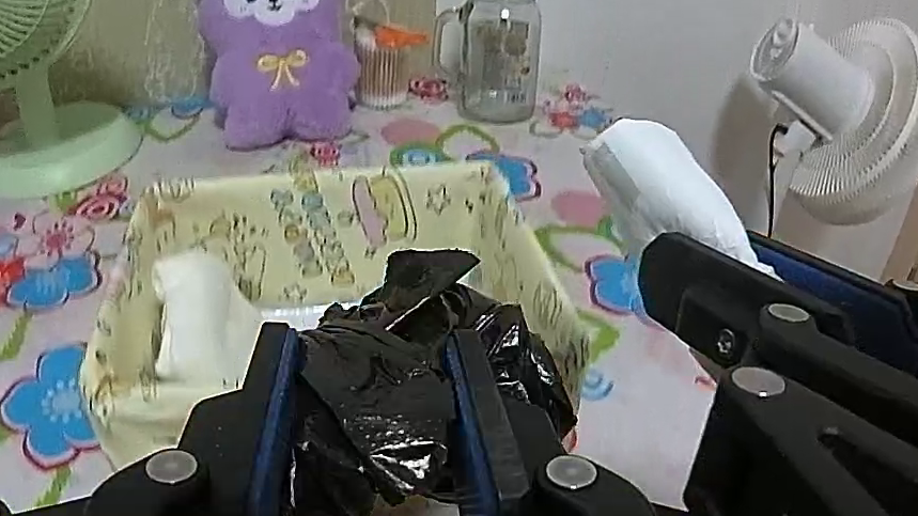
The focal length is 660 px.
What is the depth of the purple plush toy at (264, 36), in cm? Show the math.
True size ≈ 12.3 cm
Edge pixels: (210, 45), (340, 25)
Size in the image = sqrt((340 - 210)^2 + (45 - 25)^2) = 132 px
Depth = focal length * true size / size in the image = 660 * 12.3 / 132 = 61.5 cm
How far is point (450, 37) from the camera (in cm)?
62.9
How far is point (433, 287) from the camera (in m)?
0.134
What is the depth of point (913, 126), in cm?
56.2
